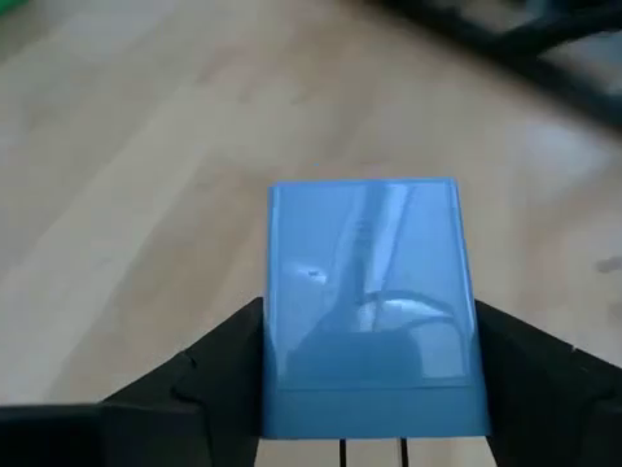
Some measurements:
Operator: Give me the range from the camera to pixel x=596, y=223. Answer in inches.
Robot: Around 14.2 inches.
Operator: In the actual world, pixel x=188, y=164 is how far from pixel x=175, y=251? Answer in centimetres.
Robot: Around 6.3 centimetres.
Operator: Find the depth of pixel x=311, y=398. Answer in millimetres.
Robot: Around 74 millimetres.
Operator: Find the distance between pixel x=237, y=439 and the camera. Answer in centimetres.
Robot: Around 7.5 centimetres.
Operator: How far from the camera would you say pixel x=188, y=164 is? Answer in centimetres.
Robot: Around 26.8 centimetres.
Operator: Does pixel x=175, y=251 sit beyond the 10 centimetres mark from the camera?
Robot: Yes.
